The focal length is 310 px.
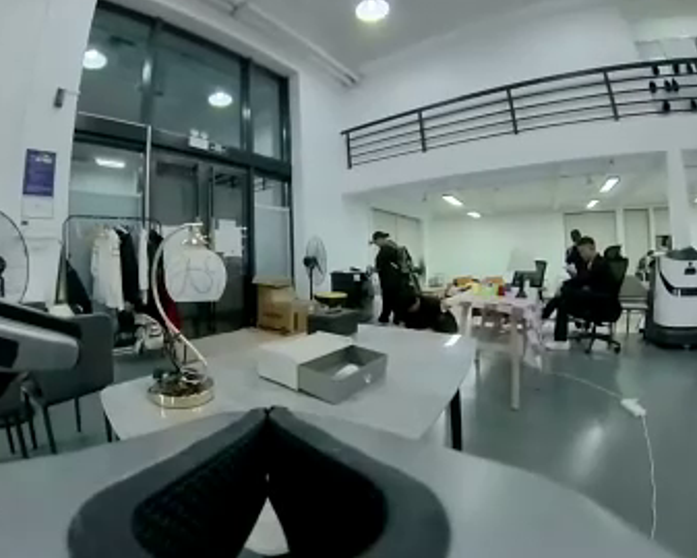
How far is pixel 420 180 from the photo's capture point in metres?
5.019

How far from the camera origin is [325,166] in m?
5.256

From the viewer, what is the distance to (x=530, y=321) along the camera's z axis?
6.422ft

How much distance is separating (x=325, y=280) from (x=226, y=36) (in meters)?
4.066

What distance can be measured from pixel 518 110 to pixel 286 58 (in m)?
3.705

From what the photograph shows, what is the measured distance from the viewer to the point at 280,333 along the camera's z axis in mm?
4132

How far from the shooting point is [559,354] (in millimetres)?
3224

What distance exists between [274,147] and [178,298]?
4.778 m

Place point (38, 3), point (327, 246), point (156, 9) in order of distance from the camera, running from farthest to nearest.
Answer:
point (327, 246), point (156, 9), point (38, 3)

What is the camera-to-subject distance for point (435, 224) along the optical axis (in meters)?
8.706

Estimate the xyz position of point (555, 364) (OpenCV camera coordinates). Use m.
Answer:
(2.062, 0.847, 2.928)

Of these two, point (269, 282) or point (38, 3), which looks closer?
point (38, 3)

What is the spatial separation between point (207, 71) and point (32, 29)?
242.1 centimetres

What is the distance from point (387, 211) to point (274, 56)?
4.226m

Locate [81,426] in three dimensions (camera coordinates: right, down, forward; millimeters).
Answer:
(-1588, 974, 1402)

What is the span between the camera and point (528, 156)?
13.575 feet

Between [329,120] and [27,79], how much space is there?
4696 mm

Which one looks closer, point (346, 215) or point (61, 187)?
point (61, 187)

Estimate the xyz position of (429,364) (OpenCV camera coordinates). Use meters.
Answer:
(0.247, 0.257, 0.951)

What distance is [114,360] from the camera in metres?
2.599

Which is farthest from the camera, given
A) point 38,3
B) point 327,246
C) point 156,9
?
point 327,246

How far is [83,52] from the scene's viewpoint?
196.5 cm

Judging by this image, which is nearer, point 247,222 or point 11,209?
point 11,209
